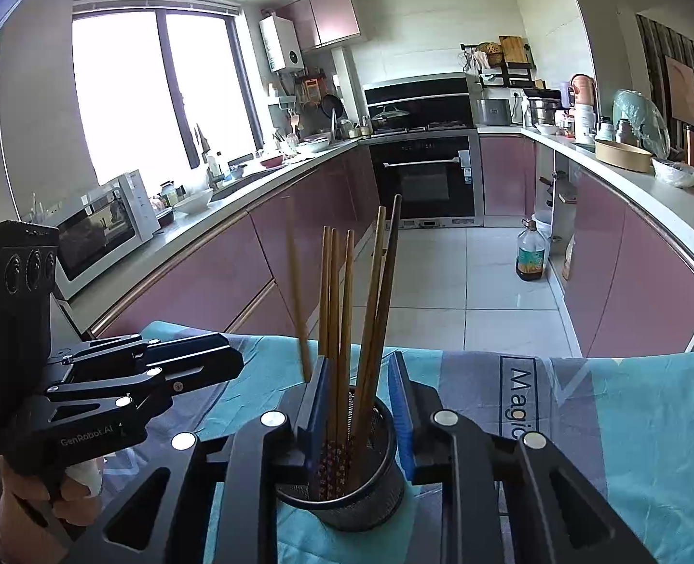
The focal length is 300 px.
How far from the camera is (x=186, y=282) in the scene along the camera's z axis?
30.93 inches

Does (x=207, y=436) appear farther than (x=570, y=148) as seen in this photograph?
No

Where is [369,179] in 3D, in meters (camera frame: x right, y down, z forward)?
(0.172, -0.821, 2.260)

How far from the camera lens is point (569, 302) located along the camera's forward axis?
1.051 metres

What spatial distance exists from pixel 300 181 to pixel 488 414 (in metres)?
1.397

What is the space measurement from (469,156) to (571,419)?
82.55 inches

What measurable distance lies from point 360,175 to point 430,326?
1393 millimetres

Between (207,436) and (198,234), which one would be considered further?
(198,234)

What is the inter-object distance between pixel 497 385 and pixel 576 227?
1.101 meters

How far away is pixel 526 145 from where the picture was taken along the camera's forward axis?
1.597m

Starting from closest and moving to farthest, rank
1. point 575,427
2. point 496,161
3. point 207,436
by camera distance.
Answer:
point 575,427 → point 207,436 → point 496,161

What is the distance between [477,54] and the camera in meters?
1.728

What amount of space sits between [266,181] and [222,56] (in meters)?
1.490

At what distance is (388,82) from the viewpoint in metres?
2.135

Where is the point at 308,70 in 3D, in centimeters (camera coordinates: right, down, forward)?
(-37.9, -201.3, 227.4)

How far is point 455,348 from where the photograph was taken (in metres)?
1.214

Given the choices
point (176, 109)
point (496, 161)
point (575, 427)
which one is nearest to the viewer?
point (575, 427)

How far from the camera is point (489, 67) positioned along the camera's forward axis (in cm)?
176.2

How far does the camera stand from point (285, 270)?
4.199ft

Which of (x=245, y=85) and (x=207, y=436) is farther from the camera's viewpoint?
(x=245, y=85)

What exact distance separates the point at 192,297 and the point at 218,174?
930 mm

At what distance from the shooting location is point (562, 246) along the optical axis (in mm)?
1321

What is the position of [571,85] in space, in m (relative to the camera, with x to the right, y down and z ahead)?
(1.182, -1.077, 0.967)
